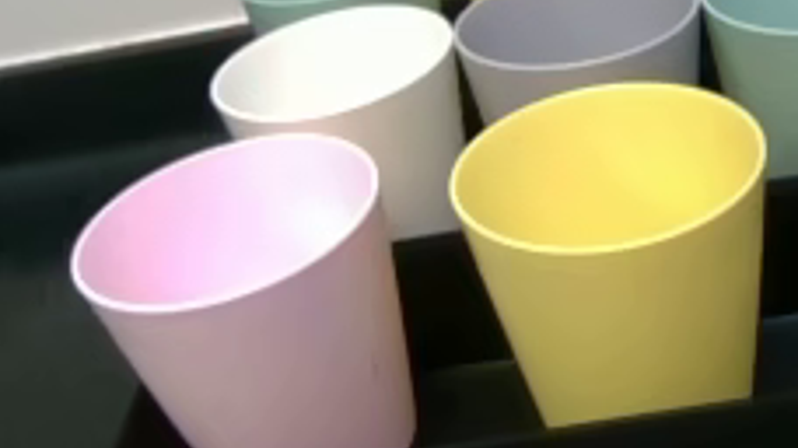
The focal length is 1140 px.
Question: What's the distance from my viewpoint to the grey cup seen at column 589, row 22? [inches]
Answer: 15.4in.

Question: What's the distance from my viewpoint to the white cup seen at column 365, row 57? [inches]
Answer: 14.9in.

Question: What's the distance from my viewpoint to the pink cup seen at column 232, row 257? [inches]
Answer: 12.5in.

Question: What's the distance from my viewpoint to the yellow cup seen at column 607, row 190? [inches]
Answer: 12.5in.

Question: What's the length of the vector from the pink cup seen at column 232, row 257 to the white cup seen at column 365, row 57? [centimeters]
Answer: 9.3cm.

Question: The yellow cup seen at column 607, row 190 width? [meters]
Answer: 0.067m.

